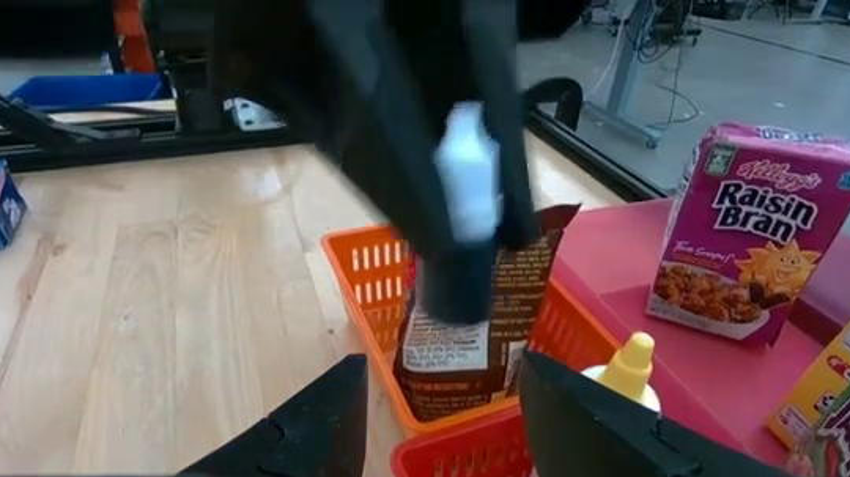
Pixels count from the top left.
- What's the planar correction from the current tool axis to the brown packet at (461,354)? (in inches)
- right by 0.8 inches / down by 2.1 inches
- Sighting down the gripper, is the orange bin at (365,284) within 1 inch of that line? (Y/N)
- N
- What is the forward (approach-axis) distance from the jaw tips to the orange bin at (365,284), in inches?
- 8.4 inches
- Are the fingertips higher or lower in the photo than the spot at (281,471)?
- higher
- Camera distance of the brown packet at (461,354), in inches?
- 9.0 inches
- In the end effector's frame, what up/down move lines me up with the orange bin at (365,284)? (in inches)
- down by 2.3 inches
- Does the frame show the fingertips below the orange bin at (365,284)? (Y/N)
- Y
